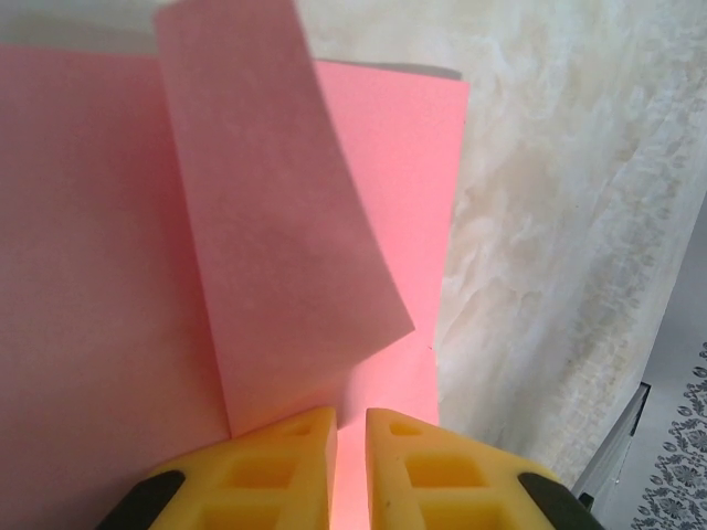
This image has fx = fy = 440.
please estimate depth for the flat paper @ (99, 287)
Use a full sentence.
The range from the camera to the flat paper @ (99, 287) is 53 mm.
I need to know which is nearer the camera, the spot at (531, 214) or the spot at (442, 282). Use a full sentence.
Between the spot at (442, 282) and the spot at (531, 214), the nearer to the camera turns out to be the spot at (442, 282).
Could you tell me how far apart the flat paper @ (99, 287) and the spot at (344, 428) really are? Use a full sentence.
The real-world distance between the flat paper @ (99, 287) and the spot at (344, 428) is approximately 62 mm.
How far is the spot at (513, 369) from where the picture was taken? Use a full sentence.
The spot at (513, 369) lies at roughly 168 mm from the camera.
What's the z-distance of the spot at (586, 73) from the camera? Use a full sentence.
Judging by eye, the spot at (586, 73) is 134 mm from the camera.
